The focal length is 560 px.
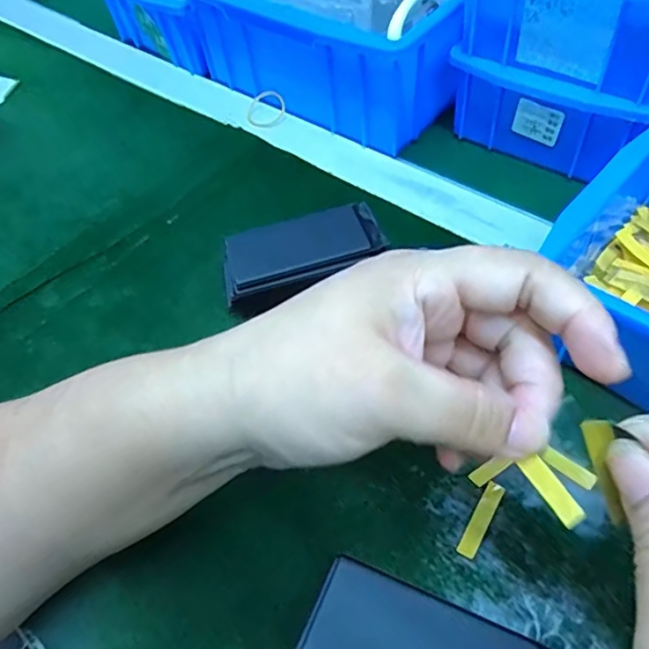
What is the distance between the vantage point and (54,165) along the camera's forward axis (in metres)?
0.41

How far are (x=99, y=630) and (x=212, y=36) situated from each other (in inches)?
16.20

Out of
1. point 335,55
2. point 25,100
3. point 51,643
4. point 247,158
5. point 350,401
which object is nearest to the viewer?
point 350,401

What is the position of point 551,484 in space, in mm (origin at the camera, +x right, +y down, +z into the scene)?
(66, 47, 162)

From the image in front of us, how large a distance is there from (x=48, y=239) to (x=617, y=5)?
35.8 centimetres

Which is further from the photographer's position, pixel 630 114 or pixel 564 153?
pixel 564 153

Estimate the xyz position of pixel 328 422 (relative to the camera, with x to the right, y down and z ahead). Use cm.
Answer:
(0.1, 2.7, 15.1)

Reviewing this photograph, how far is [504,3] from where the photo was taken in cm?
31.5

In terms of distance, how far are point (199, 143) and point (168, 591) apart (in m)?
0.31

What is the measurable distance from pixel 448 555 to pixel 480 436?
0.10 metres

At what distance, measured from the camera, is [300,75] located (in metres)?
0.40

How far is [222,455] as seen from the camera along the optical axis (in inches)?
6.96

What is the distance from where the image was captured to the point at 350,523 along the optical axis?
243 millimetres

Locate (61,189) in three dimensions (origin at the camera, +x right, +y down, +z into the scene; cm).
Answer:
(-18.9, -9.7, 40.1)

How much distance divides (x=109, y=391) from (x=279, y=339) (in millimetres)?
62

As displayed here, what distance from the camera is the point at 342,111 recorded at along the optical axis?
15.61 inches

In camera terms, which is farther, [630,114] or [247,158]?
[247,158]

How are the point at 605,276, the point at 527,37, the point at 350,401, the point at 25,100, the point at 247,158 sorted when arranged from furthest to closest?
the point at 25,100
the point at 247,158
the point at 527,37
the point at 605,276
the point at 350,401

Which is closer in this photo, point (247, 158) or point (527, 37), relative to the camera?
point (527, 37)

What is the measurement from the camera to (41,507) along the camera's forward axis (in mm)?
182

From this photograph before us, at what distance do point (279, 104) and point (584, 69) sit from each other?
0.22 m

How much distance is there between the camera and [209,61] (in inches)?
18.11

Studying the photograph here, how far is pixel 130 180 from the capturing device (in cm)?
39.9
